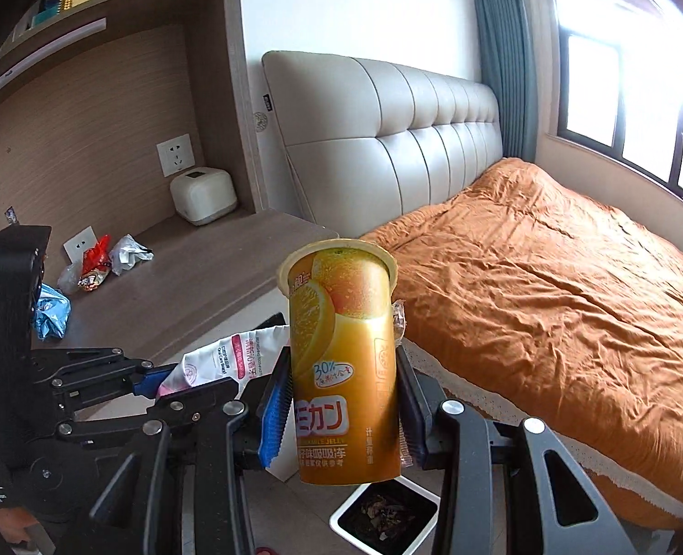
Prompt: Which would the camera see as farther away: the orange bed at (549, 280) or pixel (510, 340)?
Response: The orange bed at (549, 280).

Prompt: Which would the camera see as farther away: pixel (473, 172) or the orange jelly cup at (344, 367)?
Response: Pixel (473, 172).

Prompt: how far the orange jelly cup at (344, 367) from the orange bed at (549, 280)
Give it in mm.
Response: 898 millimetres.

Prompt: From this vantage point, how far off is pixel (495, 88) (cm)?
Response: 145.5 centimetres.

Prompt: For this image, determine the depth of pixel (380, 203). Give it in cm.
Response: 80.2 centimetres.

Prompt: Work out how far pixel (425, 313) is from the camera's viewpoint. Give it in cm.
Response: 66.2 centimetres.

